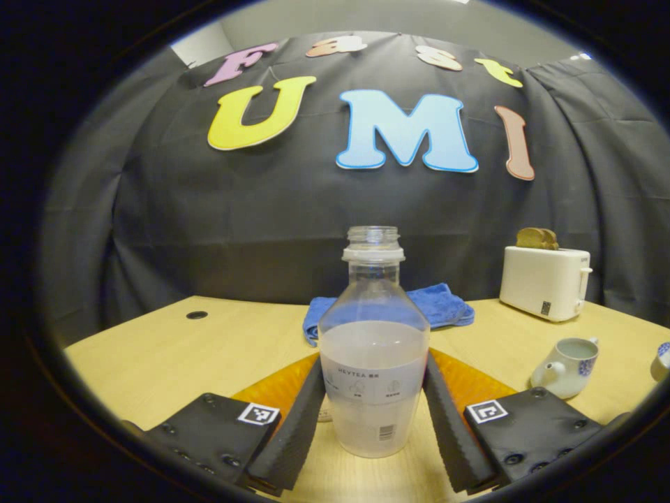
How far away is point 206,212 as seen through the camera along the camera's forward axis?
57.9 centimetres

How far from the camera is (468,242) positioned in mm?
531

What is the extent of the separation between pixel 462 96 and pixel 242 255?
0.923m

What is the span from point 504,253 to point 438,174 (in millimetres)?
314

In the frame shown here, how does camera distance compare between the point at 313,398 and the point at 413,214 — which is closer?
the point at 313,398

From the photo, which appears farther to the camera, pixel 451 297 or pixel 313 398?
pixel 451 297

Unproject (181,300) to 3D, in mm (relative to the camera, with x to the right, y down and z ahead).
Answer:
(-541, 184, 625)

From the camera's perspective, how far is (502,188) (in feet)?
1.671

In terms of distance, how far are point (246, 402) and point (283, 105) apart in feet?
2.493

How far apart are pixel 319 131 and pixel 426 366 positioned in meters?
0.636

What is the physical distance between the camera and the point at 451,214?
52.9 cm

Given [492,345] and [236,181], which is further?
[236,181]

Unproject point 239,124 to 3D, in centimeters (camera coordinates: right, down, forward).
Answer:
(-32.4, -45.3, 55.4)

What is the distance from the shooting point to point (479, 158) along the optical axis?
0.508 m

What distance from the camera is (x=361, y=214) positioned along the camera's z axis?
1.796 ft

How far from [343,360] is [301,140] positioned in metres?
0.614

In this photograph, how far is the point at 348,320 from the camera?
0.105 metres

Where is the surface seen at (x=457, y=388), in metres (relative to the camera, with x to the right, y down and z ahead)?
(0.057, 0.078, 0.078)

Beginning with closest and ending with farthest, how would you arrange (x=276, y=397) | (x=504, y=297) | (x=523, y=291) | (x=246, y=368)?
(x=276, y=397) < (x=246, y=368) < (x=523, y=291) < (x=504, y=297)

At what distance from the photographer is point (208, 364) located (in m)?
0.283

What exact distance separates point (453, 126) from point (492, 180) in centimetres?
22.5

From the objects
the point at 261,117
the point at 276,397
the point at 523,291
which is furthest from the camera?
the point at 261,117

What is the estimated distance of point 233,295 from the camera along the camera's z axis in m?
0.607
